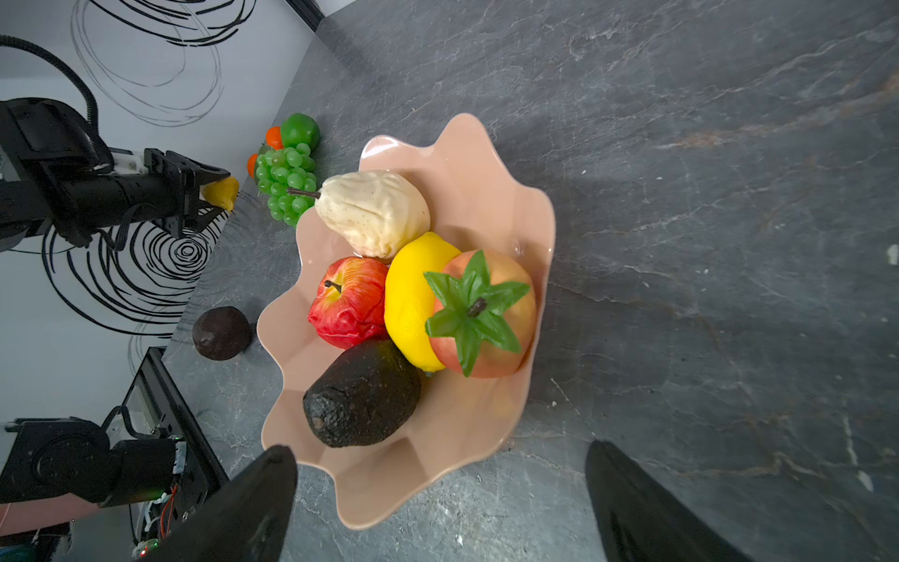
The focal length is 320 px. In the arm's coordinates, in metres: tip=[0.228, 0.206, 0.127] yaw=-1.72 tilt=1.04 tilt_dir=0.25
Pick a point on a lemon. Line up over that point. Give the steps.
Lemon: at (426, 254)
Spot straight below the gripper: (502, 452)
Error right in the picture: about -0.042 m
Error up in the picture: about 0.105 m
Picture right, in the arm's axes = (cos(yaw), sin(yaw)) = (cos(-1.72), sin(-1.72)) = (-0.149, -0.989)
Picture up, in the arm's axes = (-sin(yaw), cos(yaw)) = (0.989, -0.149)
Move = error right * picture right + error up * picture up = -0.042 * (-0.149, -0.989) + 0.105 * (0.989, -0.149) = (0.110, 0.026) m
Target = tip + move = (0.228, 0.206) + (0.110, 0.026) = (0.338, 0.232) m
Distance to move = sqrt(0.110^2 + 0.026^2) = 0.113 m
Lined up before the move (within 0.02 m)? 0.113 >= 0.02, so no
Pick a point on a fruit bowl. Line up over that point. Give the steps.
Fruit bowl: at (488, 213)
Spot straight below the gripper: (502, 452)
Error right in the picture: about -0.010 m
Error up in the picture: about 0.140 m
Picture right, in the arm's axes = (cos(yaw), sin(yaw)) = (cos(-1.72), sin(-1.72)) = (-0.149, -0.989)
Picture up, in the arm's axes = (-sin(yaw), cos(yaw)) = (0.989, -0.149)
Move = error right * picture right + error up * picture up = -0.010 * (-0.149, -0.989) + 0.140 * (0.989, -0.149) = (0.140, -0.011) m
Target = tip + move = (0.228, 0.206) + (0.140, -0.011) = (0.368, 0.195) m
Distance to move = sqrt(0.140^2 + (-0.011)^2) = 0.140 m
Lined up before the move (within 0.02 m)? 0.140 >= 0.02, so no
